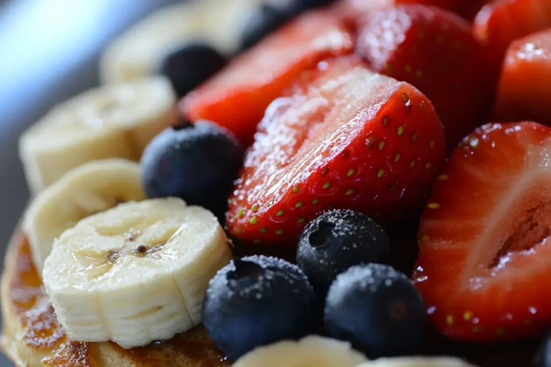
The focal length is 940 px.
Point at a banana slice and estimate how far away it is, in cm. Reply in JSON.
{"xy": [135, 271], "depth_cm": 13.4}
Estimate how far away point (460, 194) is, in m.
0.135
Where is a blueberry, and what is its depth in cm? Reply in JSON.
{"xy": [256, 304], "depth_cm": 12.2}
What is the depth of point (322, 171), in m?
0.134
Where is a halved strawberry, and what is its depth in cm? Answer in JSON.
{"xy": [336, 152], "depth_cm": 13.4}
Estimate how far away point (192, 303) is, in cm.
13.6
